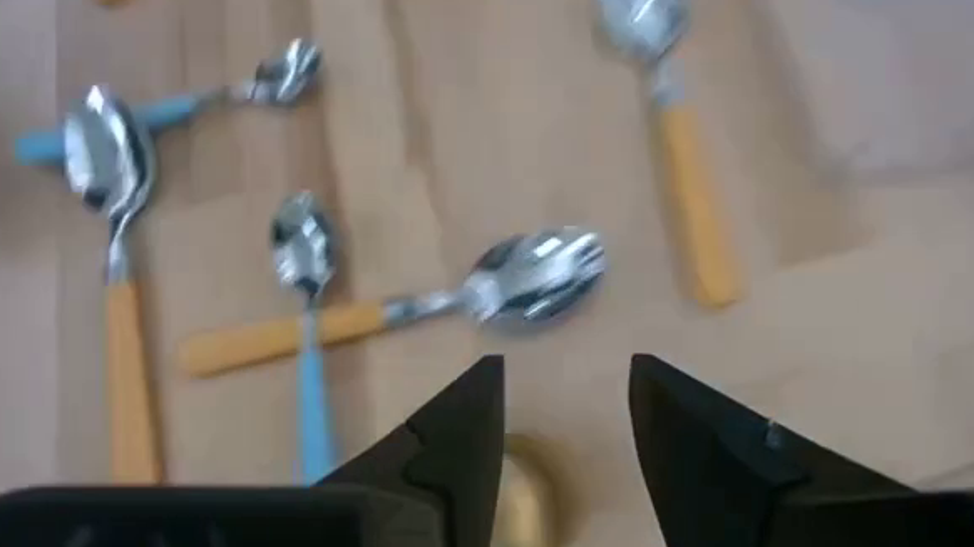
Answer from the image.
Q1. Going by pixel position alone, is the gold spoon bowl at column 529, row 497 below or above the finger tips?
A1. below

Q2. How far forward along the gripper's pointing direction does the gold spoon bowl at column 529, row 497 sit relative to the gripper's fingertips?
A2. 7.1 cm

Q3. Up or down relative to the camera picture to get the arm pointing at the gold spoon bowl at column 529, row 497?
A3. down

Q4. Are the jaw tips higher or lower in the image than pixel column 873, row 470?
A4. higher

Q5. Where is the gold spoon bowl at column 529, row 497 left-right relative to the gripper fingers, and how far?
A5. 0.6 cm to the left

